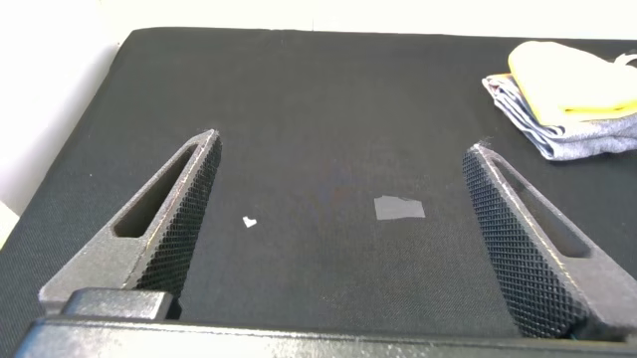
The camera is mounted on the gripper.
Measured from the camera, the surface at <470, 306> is 32.2 centimetres away.
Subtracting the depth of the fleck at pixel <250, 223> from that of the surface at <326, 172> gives 5.7 centimetres.
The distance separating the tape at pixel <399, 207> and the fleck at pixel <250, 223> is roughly 18.3 centimetres.
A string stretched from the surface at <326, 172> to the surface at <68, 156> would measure 35.5 centimetres.
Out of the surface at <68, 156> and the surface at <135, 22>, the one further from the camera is the surface at <135, 22>.
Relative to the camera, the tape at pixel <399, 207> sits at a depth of 40.0 centimetres.
